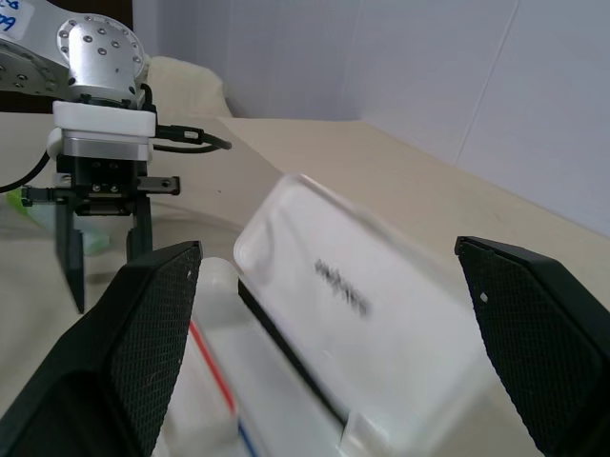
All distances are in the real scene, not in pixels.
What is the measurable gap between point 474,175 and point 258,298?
569 mm

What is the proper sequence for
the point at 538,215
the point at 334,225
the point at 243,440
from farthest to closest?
the point at 538,215 > the point at 334,225 > the point at 243,440

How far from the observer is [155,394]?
0.230ft

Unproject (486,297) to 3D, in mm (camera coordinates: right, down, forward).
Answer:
(44, 16, 88)

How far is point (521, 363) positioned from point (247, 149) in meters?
0.597

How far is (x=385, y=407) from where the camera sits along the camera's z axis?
211 millimetres

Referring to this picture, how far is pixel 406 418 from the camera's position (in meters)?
0.202

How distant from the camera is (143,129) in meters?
0.238

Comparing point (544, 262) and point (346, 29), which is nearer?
point (544, 262)

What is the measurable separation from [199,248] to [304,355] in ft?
0.543

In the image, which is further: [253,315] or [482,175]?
[482,175]

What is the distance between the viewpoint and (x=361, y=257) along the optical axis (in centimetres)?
25.2

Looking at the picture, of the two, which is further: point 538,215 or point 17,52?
point 538,215

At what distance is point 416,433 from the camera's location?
19.7 centimetres

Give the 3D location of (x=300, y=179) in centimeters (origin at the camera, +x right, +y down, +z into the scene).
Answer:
(0.1, -4.0, 30.4)

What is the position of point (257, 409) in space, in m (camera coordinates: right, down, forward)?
(-0.024, 0.104, 0.213)

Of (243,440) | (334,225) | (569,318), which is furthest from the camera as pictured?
(334,225)

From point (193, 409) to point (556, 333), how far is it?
196 mm

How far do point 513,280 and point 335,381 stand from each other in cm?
17.6

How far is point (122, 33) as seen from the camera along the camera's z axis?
26.6 centimetres

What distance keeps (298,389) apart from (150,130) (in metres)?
0.189

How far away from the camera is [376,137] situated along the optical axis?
830mm

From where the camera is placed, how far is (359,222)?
0.260m
